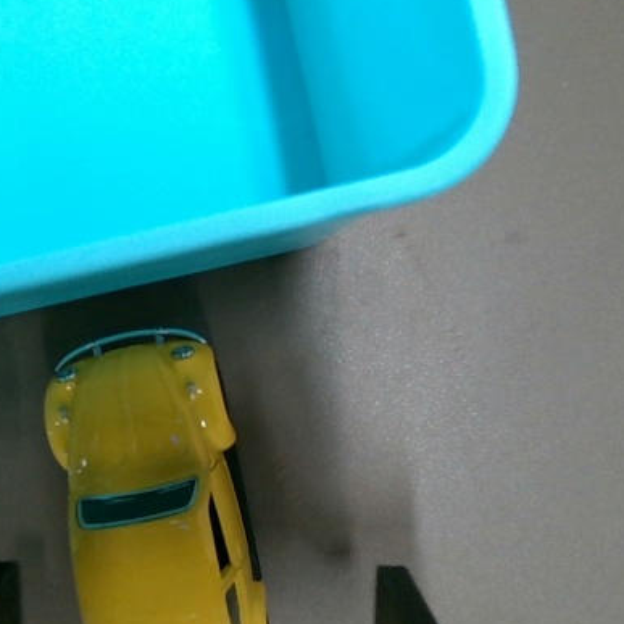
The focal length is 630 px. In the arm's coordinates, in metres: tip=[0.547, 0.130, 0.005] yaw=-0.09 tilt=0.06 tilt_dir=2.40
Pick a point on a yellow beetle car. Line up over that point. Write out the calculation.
Yellow beetle car: pixel (171, 590)
Where the gripper would land: (199, 580)
Error right in the image ≈ -0.004 m
Error up in the image ≈ 0.008 m
Image right, in the arm's axes = (cos(yaw), sin(yaw)) = (cos(-0.09), sin(-0.09)) = (0.996, -0.090)
Image up, in the arm's axes = (-sin(yaw), cos(yaw)) = (0.090, 0.996)
Move = error right · image right + error up · image up = -0.004 · (0.996, -0.090) + 0.008 · (0.090, 0.996) = (-0.003, 0.008) m
Target = tip + move = (0.547, 0.130) + (-0.003, 0.008) = (0.544, 0.138) m
Distance to move = √((-0.003)² + 0.008²) = 0.009 m
Lined up to begin with (within 0.02 m)? 0.009 < 0.02, so yes
